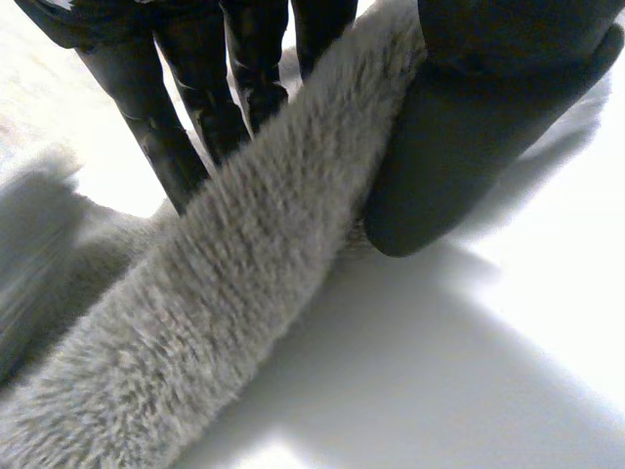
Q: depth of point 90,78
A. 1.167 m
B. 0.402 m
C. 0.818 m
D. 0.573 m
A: D
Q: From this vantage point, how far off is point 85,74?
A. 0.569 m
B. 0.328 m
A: A
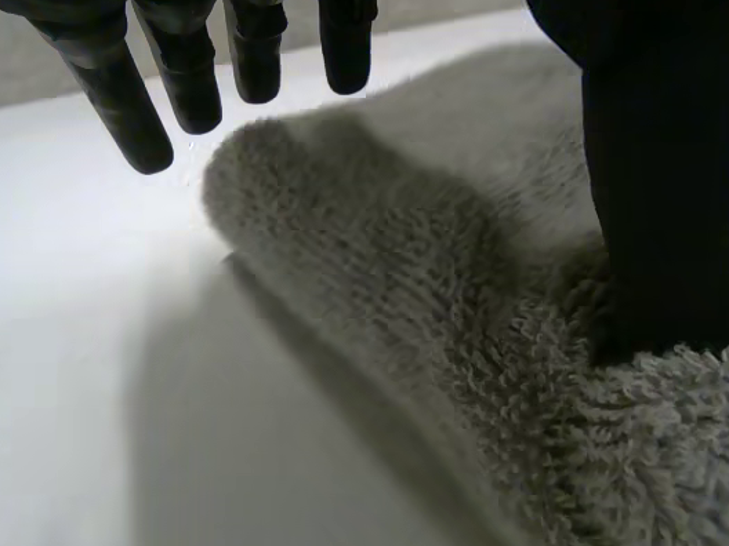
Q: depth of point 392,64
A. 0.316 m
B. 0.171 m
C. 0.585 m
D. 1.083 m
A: C
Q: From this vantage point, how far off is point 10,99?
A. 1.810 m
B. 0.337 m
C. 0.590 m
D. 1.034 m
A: C
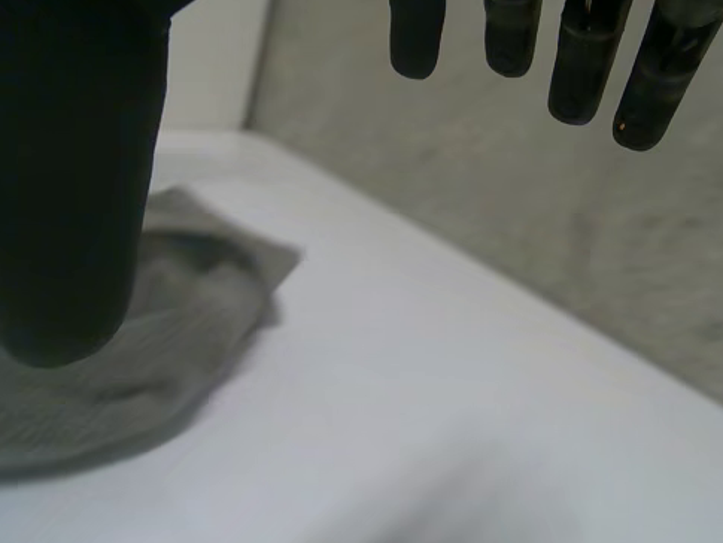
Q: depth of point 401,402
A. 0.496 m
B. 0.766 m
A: A
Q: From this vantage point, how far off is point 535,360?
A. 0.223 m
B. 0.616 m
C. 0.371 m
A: B
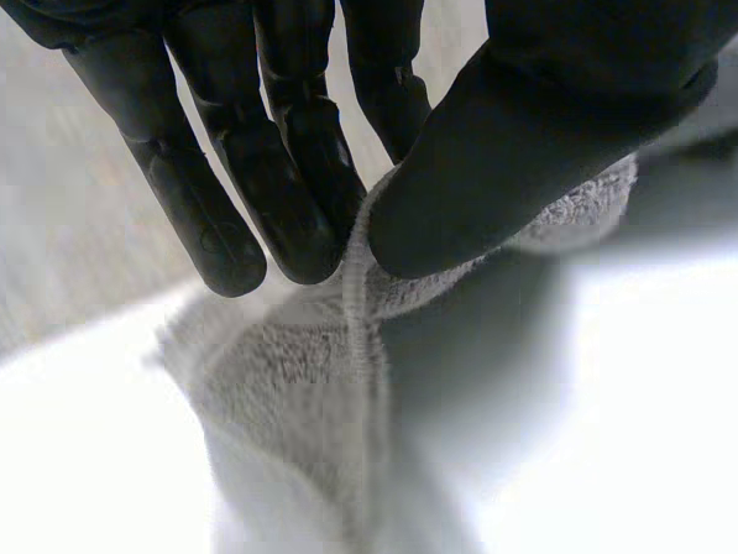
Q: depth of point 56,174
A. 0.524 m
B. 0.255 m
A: A
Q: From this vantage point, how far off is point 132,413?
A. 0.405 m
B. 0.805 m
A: A
